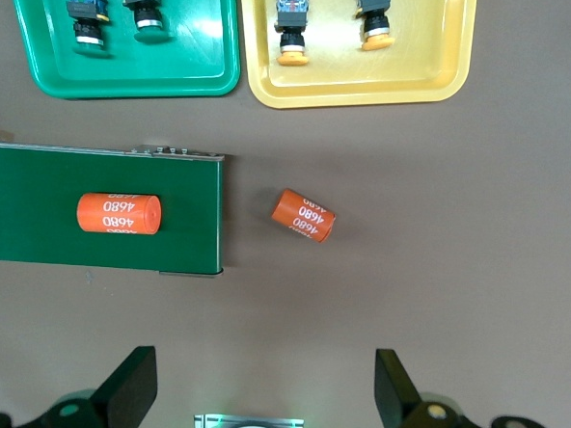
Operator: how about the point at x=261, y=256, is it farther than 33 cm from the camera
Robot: yes
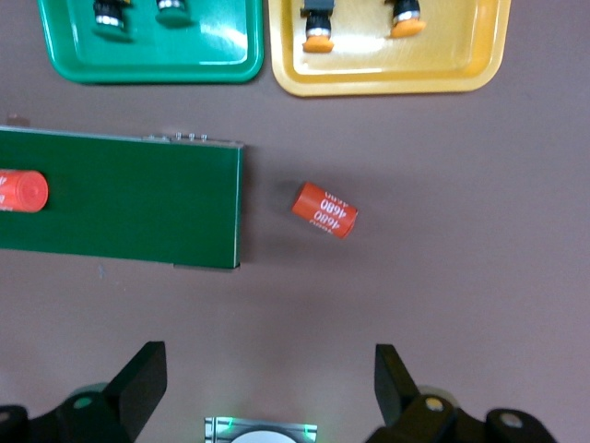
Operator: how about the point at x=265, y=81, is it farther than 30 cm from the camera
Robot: yes
